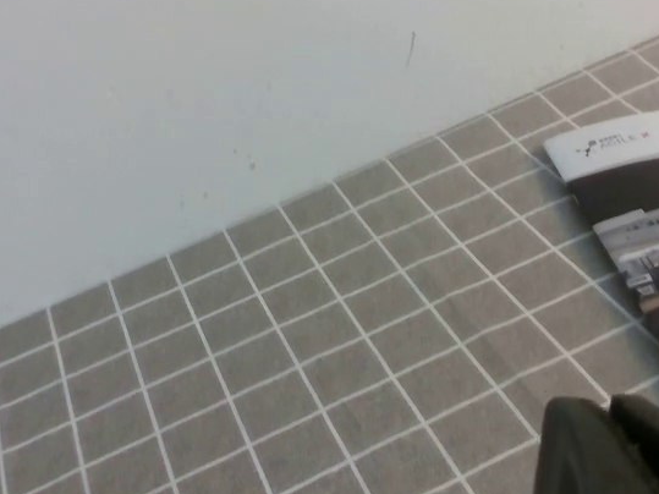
**Quick one: how much further out is the surface at <581, 27> than the surface at <263, 38> (centimeters)? Digits only.**
13.2

**Looking at this photo, what's the depth of the point at <642, 224> (centimeters)? Digits only.**
50.5

**Could you tell me how far apart the surface at <626, 221> and the point at <642, 224> really are (centimeters)? Digits only.**
1.0

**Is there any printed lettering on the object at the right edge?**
Yes, there is small printed lettering on its white part.

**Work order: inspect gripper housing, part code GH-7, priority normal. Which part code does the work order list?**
Part code GH-7

**the depth at the surface at <485, 404> (centimeters)? Digits only.**
45.0

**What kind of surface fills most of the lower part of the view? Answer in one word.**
Tiles

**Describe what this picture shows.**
A grey surface with a grid of pale lines meets a plain whitish area, with a partly visible white and black object at the right edge and something dark in the bottom right corner.

